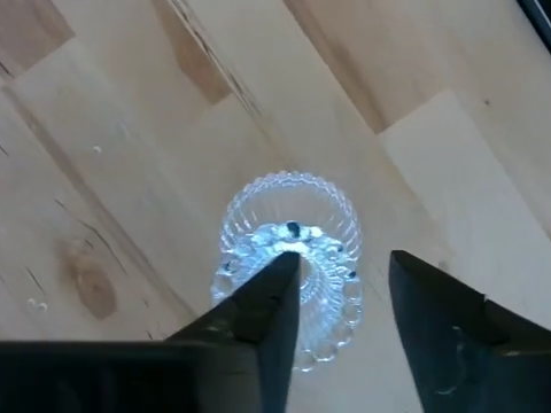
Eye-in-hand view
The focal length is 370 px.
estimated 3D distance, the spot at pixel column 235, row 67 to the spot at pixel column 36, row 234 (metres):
0.125
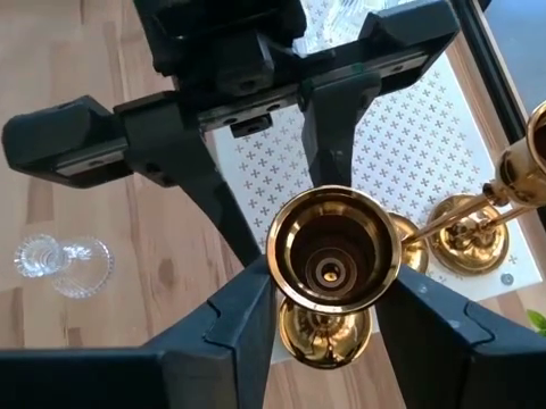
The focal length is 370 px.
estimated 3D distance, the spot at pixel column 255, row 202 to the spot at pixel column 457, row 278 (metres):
0.170
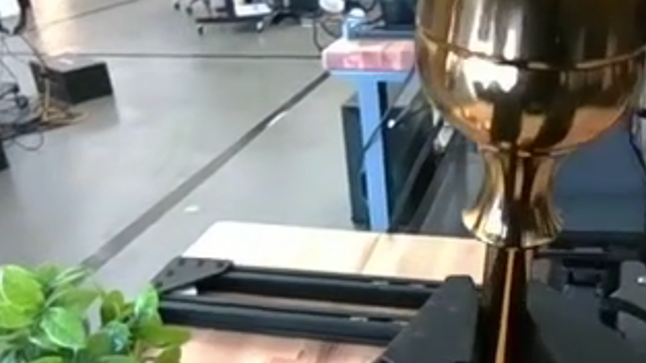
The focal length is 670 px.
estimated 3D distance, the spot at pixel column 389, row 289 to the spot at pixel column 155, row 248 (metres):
2.056
